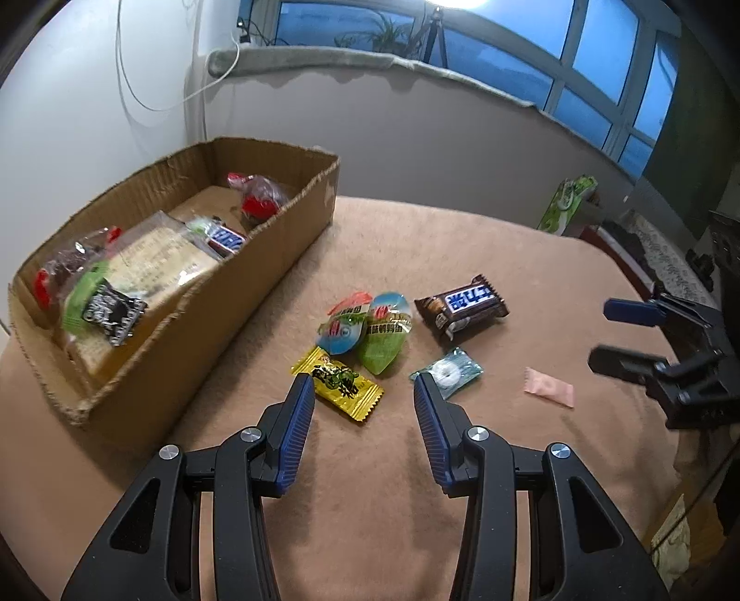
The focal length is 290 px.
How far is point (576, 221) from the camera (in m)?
0.72
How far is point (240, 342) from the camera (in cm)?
16.3
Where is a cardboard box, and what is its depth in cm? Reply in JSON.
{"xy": [137, 407], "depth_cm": 8.4}
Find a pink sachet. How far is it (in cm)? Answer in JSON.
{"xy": [540, 384], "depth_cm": 17.7}
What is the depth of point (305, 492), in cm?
11.3
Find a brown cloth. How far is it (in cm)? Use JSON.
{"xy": [366, 526], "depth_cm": 10.6}
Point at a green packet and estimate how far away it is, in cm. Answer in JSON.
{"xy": [389, 315], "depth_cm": 17.0}
